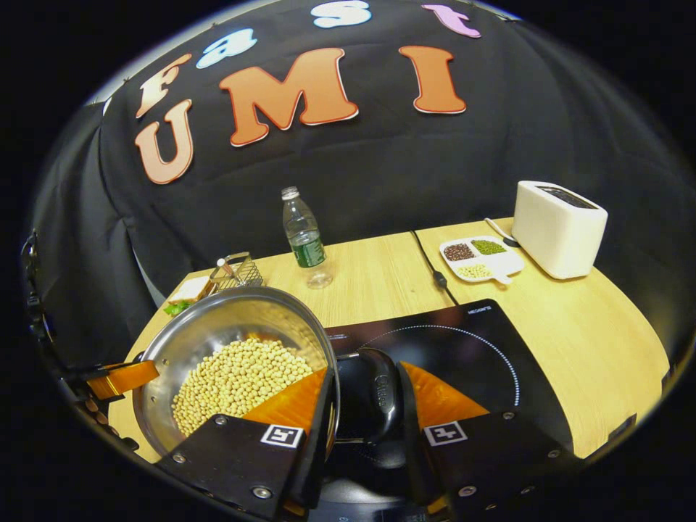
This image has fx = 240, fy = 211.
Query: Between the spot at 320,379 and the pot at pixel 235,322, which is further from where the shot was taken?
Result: The pot at pixel 235,322
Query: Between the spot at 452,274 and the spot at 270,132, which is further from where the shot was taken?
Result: The spot at 270,132
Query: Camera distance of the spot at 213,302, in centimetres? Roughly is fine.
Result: 25 centimetres
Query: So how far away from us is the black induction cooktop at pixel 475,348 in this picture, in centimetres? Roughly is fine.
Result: 22 centimetres
